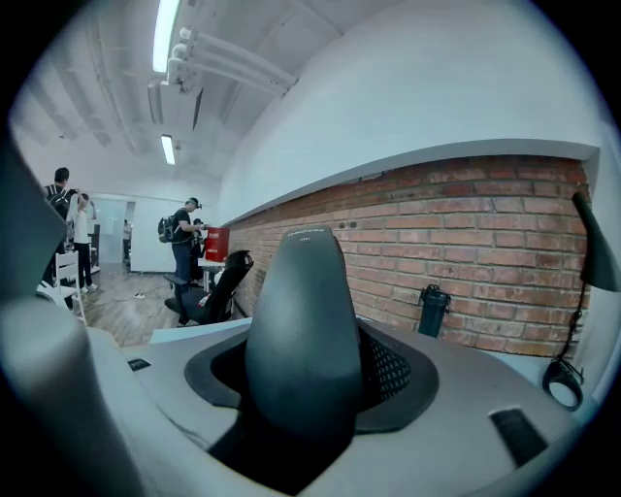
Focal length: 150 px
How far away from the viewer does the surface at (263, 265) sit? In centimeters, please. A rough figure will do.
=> 145 centimeters
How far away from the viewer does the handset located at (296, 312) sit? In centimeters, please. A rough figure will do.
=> 8 centimeters
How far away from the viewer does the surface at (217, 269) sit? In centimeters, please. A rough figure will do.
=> 154 centimeters
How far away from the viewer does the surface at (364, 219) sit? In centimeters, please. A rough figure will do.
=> 67 centimeters
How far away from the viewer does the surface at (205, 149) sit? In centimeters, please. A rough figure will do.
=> 237 centimeters
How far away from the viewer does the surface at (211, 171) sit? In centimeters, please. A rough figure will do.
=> 332 centimeters
